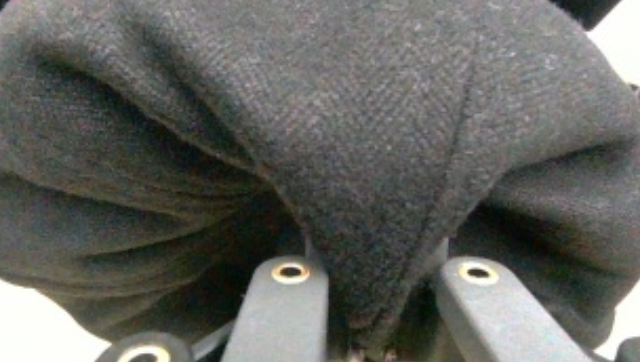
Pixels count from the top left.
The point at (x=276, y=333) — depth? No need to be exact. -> Around 0.06 m.
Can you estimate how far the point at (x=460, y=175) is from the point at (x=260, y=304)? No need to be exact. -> roughly 0.04 m
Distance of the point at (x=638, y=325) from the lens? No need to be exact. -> That's 0.40 m.
